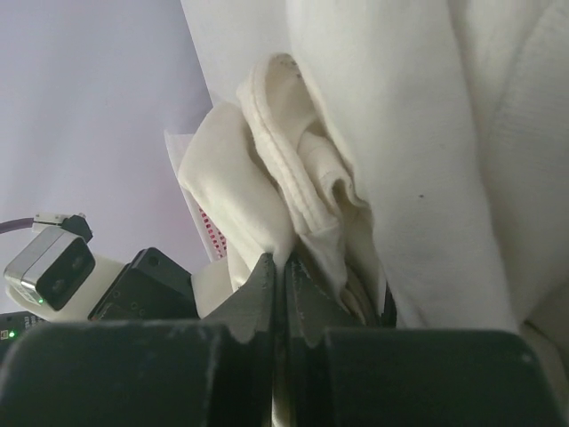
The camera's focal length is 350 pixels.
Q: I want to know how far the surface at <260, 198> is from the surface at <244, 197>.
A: ~0.3 inches
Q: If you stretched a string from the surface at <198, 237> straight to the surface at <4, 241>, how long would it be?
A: Around 15.3 inches, point to point.
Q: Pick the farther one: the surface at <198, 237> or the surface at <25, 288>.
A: The surface at <198, 237>, it's more distant.
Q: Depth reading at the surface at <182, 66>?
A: Estimated at 27.7 inches.
